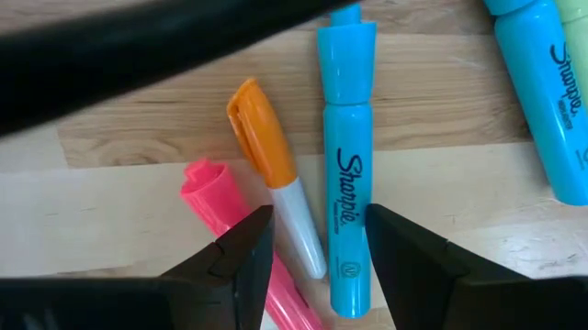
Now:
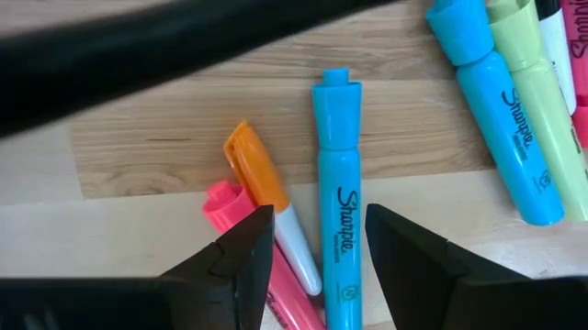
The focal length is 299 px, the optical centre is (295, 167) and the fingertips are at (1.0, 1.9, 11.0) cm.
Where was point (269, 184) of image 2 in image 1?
[275, 151]
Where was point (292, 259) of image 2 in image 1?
[297, 241]
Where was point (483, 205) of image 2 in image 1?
[512, 182]
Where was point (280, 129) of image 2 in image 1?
[288, 90]
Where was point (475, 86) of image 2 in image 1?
[517, 40]
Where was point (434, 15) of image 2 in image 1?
out of view
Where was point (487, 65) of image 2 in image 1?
[535, 13]
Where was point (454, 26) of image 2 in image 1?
out of view
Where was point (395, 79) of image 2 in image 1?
[421, 33]
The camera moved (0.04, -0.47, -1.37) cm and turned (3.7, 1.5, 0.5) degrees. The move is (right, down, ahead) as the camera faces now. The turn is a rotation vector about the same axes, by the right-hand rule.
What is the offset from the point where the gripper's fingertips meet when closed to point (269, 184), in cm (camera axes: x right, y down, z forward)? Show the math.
In image 1: (275, 151)
Lens distortion: small
Without the rotation = (275, 151) rotated by (-3.7, -1.5, -0.5) degrees = (267, 171)
Shift in y = 171 − 184 = -13 px
Pixels from centre = 171 − 167 = 4 px
Depth = (focal length × move down − pixels from centre × move ahead) ÷ shift = (299 × (-0.47) − 4 × (-1.37)) ÷ (-13) = (-140.53 − (-5.48)) ÷ (-13) = -135.05 ÷ (-13) = 10.4 cm
Right of the camera = (x − centre x) × depth ÷ focal length = (269 − 295) × 10.4 ÷ 299 = -0.9 cm
Down from the camera = (y − centre y) × depth ÷ focal length = (184 − 167) × 10.4 ÷ 299 = 0.6 cm
Offset = (right, down, depth) − fingertips = (-0.9, 0.6, 10.4) − (1.0, 1.9, 11.0) = (-1.9, -1.3, -0.6) cm
If I closed now, would that point be between the fingertips? maybe
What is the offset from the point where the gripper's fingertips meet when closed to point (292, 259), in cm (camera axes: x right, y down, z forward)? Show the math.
In image 1: (297, 241)
Lens distortion: small
Without the rotation = (297, 241) rotated by (-3.7, -1.5, -0.5) degrees = (290, 262)
Shift in y = 262 − 259 = 3 px, too small to triangulate
Depth ≈ 12.8 cm
Right of the camera = (x − centre x) × depth ÷ focal length = (292 − 295) × 12.8 ÷ 299 = -0.1 cm
Down from the camera = (y − centre y) × depth ÷ focal length = (259 − 167) × 12.8 ÷ 299 = 3.9 cm
Offset = (right, down, depth) − fingertips = (-0.1, 3.9, 12.8) − (1.0, 1.9, 11.0) = (-1.1, 2.0, 1.8) cm
If I closed now, would that point be between the fingertips? no
